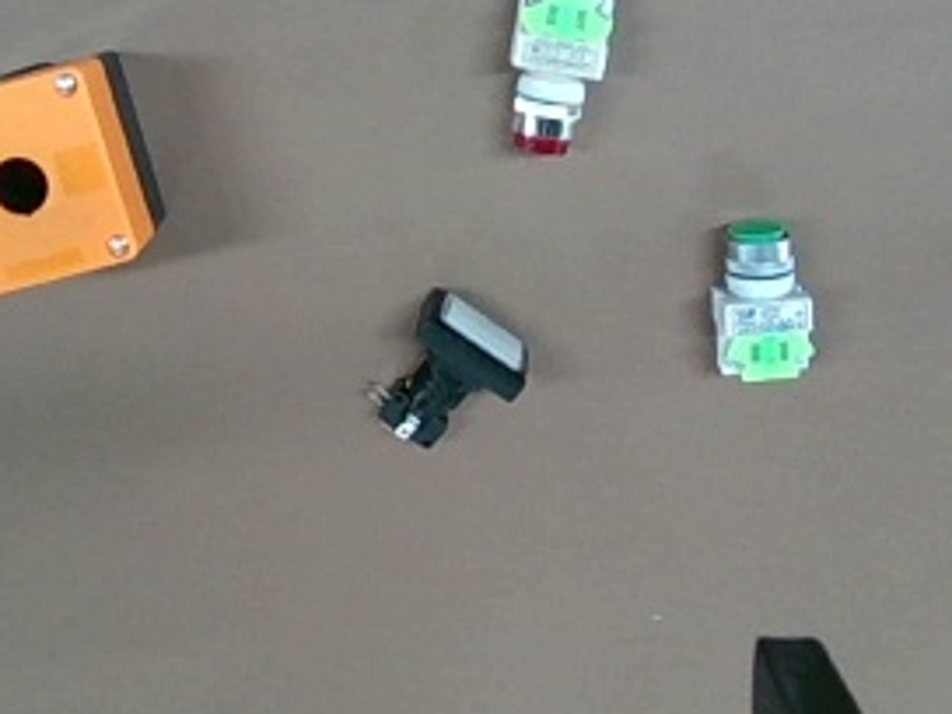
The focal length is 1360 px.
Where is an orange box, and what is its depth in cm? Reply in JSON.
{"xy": [36, 173], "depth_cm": 51.7}
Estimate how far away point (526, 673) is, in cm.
62.4
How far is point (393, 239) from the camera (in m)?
0.58
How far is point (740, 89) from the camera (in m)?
0.57
